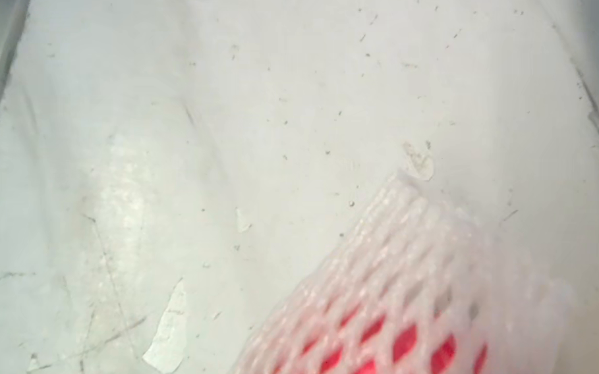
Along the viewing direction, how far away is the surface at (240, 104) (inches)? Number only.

8

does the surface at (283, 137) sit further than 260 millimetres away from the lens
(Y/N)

N

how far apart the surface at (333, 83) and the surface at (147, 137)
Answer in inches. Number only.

3

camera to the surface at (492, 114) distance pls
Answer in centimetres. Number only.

20

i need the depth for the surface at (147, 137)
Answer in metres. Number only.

0.20

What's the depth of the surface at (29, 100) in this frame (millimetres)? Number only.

205

